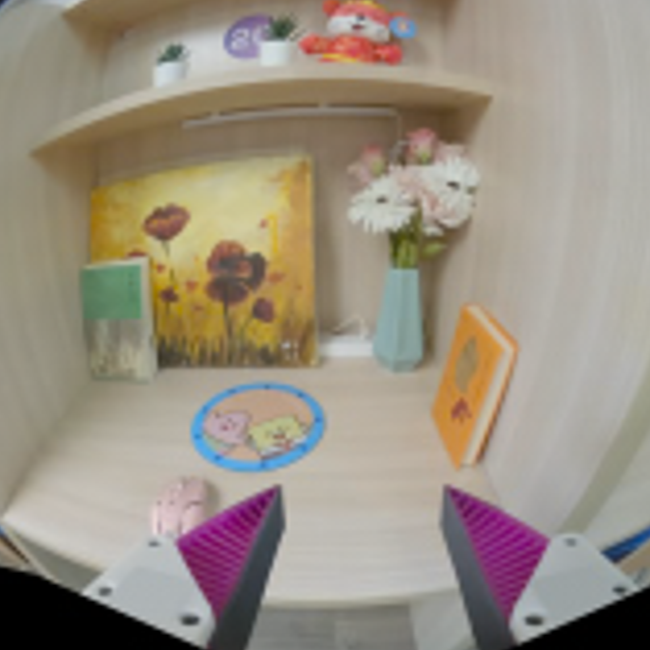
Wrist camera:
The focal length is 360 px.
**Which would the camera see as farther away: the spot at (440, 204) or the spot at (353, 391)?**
The spot at (353, 391).

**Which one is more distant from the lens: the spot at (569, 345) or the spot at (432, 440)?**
The spot at (432, 440).

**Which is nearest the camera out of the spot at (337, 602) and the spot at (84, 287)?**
The spot at (337, 602).

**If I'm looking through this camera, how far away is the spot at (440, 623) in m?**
0.569 metres.

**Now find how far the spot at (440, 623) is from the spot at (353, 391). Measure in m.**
0.585 metres.

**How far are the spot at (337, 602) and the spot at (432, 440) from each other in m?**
0.289 metres.

